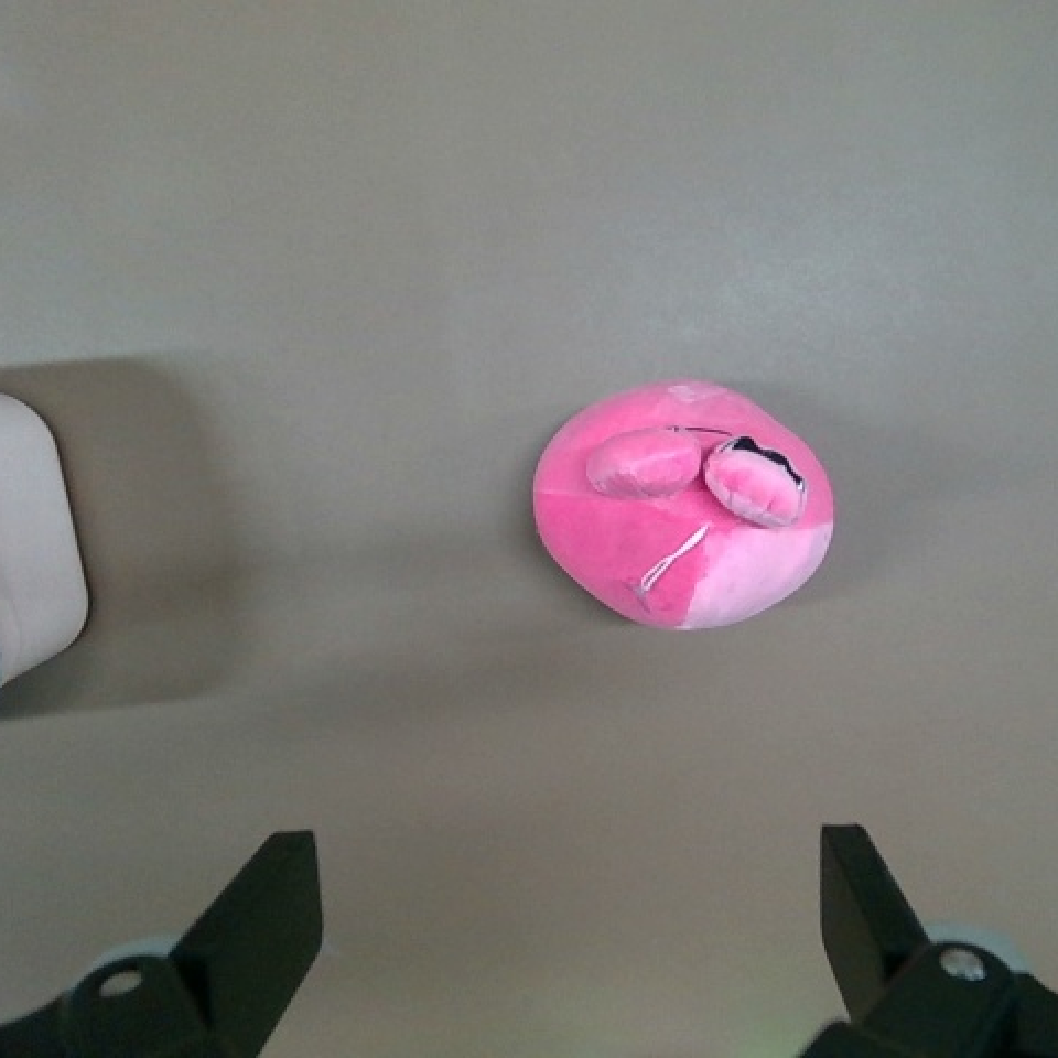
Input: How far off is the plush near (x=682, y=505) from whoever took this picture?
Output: 46.6 cm
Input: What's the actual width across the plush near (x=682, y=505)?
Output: 17.2 cm
